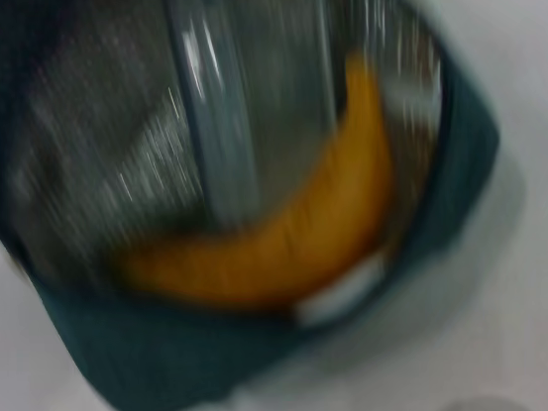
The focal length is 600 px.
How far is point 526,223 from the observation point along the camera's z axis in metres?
0.309

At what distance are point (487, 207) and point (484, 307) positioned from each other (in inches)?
2.22

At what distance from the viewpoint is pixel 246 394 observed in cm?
31.2

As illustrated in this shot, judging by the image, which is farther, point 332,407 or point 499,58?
point 499,58

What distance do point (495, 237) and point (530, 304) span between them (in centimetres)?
3.9

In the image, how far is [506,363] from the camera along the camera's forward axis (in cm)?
28.0

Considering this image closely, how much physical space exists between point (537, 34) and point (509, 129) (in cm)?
6.9

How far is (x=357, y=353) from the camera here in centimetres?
30.4

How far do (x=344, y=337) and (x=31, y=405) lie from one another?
18.7 cm

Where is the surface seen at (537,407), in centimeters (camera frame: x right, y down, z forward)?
(11.8, 9.0, 26.7)

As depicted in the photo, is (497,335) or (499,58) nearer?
(497,335)

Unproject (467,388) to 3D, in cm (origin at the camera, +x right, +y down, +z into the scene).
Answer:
(9.0, 8.6, 28.0)

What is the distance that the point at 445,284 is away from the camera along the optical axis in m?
0.307

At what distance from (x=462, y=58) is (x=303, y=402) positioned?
0.225m

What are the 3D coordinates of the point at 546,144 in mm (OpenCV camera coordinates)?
(149, -34, 327)

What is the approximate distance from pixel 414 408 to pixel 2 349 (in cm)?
25.3

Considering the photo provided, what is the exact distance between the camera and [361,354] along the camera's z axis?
0.303 metres

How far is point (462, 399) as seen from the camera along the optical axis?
0.278 m

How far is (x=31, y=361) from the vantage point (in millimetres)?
366

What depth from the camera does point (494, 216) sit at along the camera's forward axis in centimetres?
31.6
